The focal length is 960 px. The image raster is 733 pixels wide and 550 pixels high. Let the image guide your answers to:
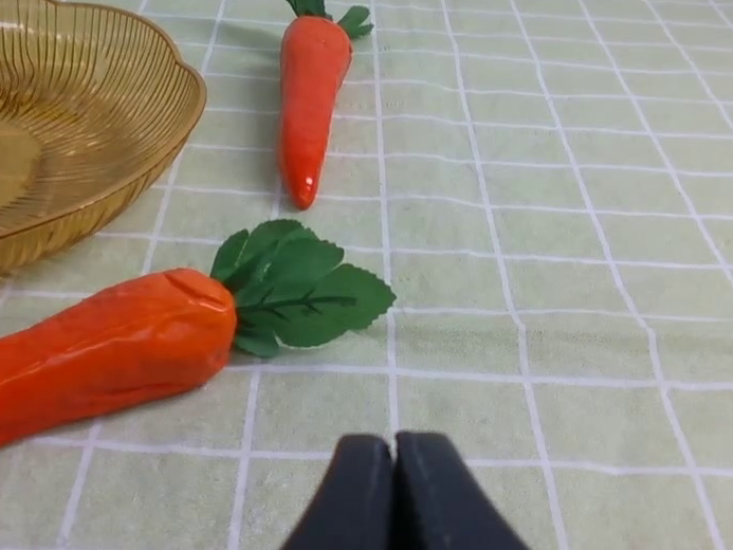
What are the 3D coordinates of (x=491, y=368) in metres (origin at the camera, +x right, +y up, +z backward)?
(0.047, -0.035, -0.359)

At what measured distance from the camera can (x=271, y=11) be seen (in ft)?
2.026

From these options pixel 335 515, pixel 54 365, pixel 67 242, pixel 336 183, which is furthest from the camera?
pixel 336 183

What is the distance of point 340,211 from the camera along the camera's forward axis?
1.435 ft

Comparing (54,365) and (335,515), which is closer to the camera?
(335,515)

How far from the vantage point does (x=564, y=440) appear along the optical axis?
33.2cm

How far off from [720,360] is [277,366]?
0.563 ft

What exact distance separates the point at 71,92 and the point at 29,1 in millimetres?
56

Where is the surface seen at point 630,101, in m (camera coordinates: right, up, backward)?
(0.153, 0.101, -0.554)

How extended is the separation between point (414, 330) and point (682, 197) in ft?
0.585

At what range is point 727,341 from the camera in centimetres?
38.5

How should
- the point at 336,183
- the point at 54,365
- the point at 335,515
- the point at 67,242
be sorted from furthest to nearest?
the point at 336,183 > the point at 67,242 > the point at 54,365 > the point at 335,515

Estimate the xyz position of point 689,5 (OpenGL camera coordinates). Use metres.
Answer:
(0.230, 0.192, -0.685)

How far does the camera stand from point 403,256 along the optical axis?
1.352 feet

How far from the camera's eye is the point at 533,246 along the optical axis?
0.426 m

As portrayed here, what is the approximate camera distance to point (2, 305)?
362 millimetres

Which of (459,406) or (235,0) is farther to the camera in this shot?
(235,0)

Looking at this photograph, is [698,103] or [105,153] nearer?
[105,153]

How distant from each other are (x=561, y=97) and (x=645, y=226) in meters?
0.132

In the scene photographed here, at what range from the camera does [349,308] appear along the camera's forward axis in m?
0.339

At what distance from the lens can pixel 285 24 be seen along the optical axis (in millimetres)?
602

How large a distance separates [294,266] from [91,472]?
0.096 meters

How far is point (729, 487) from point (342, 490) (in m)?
0.259
